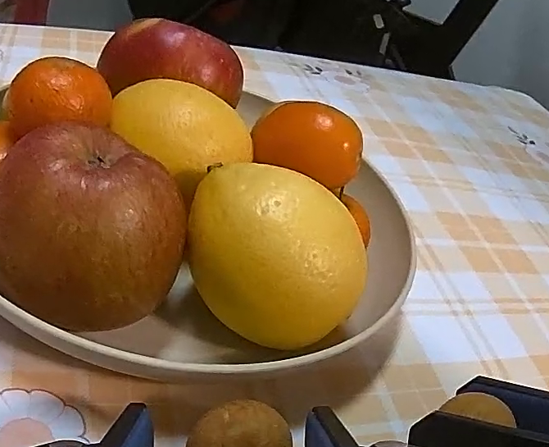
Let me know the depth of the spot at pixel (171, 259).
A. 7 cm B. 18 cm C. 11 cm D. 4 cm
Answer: B
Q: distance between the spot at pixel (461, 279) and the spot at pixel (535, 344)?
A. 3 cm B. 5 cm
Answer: B
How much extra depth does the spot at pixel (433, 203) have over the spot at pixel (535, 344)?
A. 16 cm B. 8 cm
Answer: B
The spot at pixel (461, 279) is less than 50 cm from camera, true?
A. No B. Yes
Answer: B
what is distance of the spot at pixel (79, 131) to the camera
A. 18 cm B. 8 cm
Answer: A
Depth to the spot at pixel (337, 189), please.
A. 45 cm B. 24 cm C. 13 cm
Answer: B
